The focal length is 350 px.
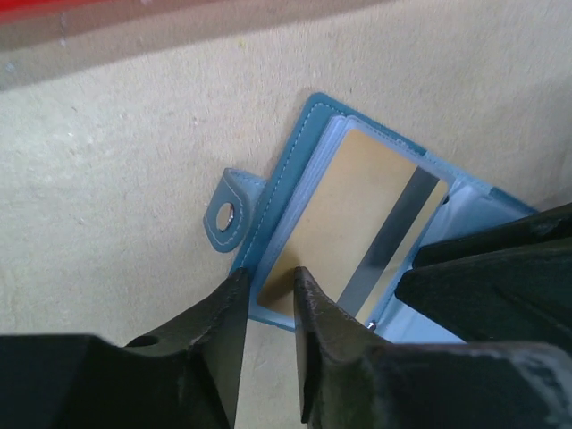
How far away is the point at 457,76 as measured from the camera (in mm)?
152

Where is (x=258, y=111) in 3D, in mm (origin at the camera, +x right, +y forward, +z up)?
(-13, 140, 43)

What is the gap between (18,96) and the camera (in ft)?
0.404

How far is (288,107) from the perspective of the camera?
14.2 cm

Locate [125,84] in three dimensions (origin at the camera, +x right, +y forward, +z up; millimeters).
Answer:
(-62, 129, 50)

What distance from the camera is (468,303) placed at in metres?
0.126

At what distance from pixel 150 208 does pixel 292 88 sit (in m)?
0.076

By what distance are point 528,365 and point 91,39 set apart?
15.1cm

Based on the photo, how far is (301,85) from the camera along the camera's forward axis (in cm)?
14.1

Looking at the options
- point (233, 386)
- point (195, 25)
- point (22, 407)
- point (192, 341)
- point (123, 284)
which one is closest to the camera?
point (22, 407)

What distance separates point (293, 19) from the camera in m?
0.133

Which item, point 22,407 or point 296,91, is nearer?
point 22,407

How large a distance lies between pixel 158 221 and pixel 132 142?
0.108ft

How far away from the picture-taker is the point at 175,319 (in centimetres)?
8.8

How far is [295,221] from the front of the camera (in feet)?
0.465

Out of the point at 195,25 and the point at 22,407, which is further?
the point at 195,25

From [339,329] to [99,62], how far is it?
12.4 centimetres

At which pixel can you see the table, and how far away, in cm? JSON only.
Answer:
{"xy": [117, 179], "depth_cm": 13.7}
